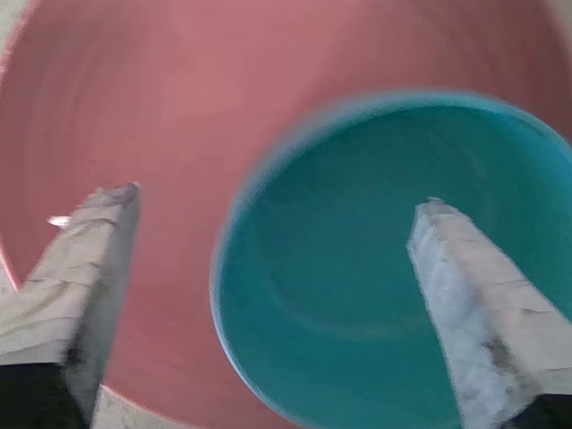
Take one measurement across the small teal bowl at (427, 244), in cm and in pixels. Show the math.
Actual size ≈ 11.8 cm
Edges: (248, 386), (561, 138)
Apparent size = √((561 − 248)² + (386 − 138)²) = 399 px
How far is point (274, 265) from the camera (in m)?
0.194
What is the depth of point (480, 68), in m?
0.173
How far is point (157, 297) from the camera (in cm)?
20.1
